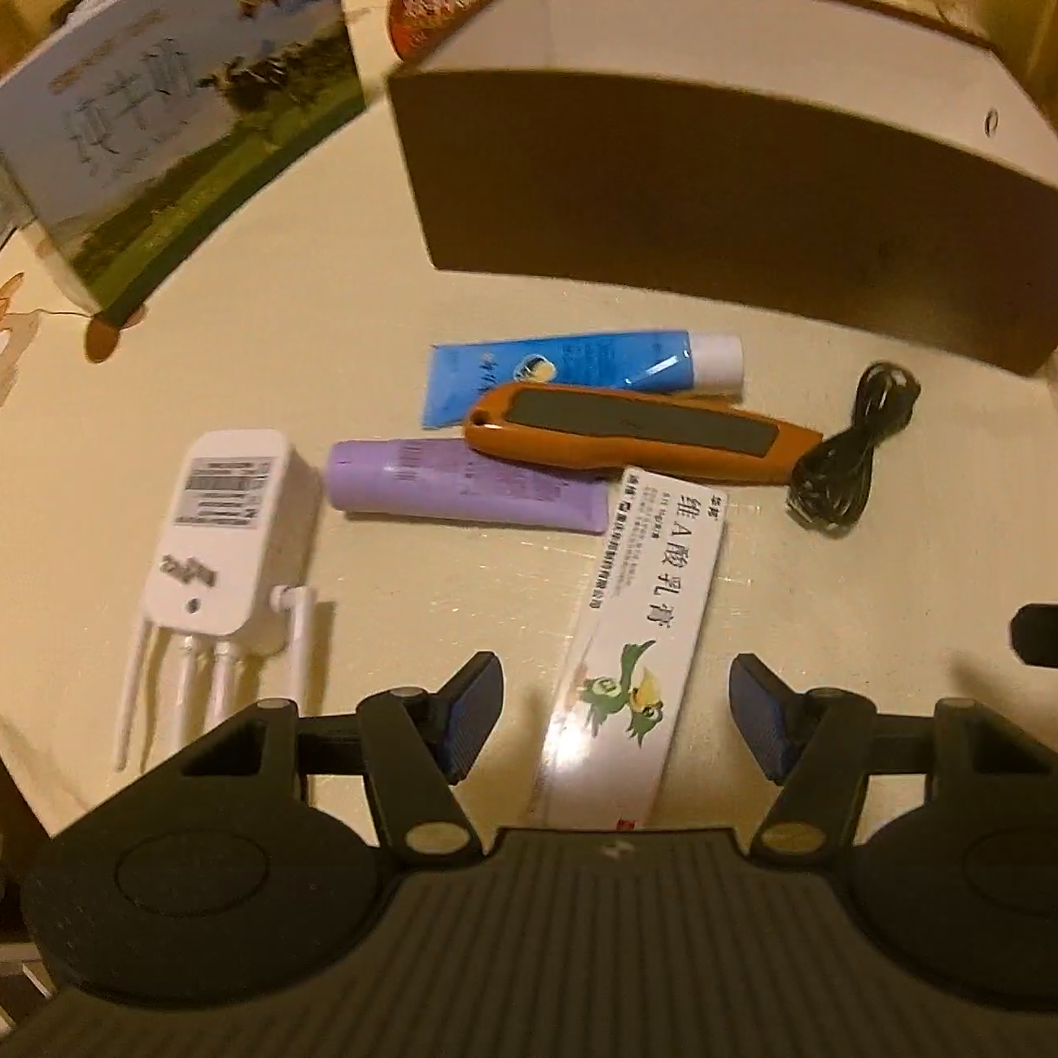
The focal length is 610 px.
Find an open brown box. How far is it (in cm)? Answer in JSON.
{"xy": [756, 237], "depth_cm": 24.5}
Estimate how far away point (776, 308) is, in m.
0.283
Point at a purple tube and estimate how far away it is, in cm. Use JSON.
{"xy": [463, 489], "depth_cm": 22.3}
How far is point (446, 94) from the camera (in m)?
0.196
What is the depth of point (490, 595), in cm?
22.4
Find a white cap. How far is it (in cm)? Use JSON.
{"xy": [719, 365], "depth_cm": 24.2}
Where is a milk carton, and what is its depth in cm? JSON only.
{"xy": [172, 155], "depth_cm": 25.5}
